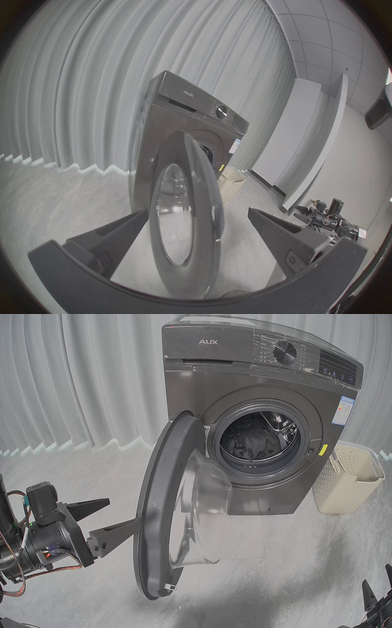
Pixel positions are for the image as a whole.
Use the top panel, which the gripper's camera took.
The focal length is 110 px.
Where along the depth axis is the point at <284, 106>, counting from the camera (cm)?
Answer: about 186.3 centimetres
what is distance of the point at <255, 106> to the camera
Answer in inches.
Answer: about 53.9 inches
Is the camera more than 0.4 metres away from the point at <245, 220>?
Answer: yes
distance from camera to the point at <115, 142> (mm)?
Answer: about 765 millimetres
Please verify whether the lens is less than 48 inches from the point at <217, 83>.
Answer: yes
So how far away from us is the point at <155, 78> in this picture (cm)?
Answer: about 37.3 centimetres
